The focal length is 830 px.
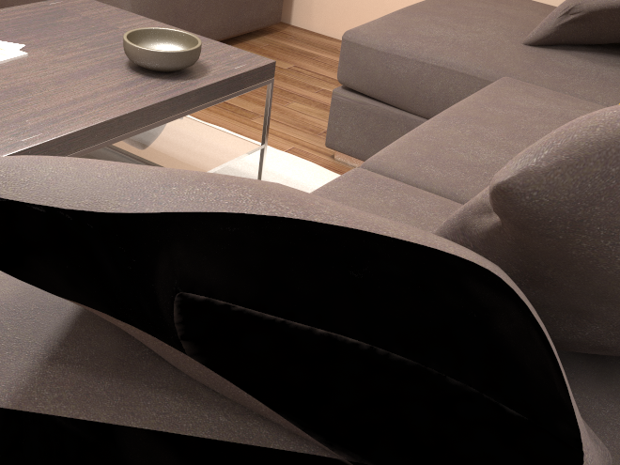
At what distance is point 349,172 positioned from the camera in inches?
77.7

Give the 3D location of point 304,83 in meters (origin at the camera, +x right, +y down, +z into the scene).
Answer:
(-0.03, -0.74, 4.08)

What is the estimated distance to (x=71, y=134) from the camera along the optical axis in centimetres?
195

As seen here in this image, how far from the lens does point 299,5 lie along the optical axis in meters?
4.85

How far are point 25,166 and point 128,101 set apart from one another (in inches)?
49.2

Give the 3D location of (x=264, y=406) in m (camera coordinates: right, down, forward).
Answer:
(-0.05, 0.18, 0.88)

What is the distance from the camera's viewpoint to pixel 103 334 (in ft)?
3.29

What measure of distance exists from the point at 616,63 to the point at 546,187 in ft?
7.52

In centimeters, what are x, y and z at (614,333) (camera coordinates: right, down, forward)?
(42, 14, 115)

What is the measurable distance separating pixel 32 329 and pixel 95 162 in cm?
21

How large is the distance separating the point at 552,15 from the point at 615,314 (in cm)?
208

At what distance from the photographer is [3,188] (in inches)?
34.9

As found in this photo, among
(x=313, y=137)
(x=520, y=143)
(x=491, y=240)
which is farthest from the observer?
(x=313, y=137)

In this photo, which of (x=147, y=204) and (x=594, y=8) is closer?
(x=147, y=204)

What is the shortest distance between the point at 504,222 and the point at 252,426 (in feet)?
1.22

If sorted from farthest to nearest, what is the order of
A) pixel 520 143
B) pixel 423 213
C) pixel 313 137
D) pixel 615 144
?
pixel 313 137 → pixel 520 143 → pixel 423 213 → pixel 615 144

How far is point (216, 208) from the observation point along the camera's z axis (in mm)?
880

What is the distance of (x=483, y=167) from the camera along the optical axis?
204 centimetres

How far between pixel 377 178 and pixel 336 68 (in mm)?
2499

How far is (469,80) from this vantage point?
2.86 meters

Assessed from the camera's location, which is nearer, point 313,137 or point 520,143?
point 520,143

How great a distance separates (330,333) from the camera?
136 centimetres
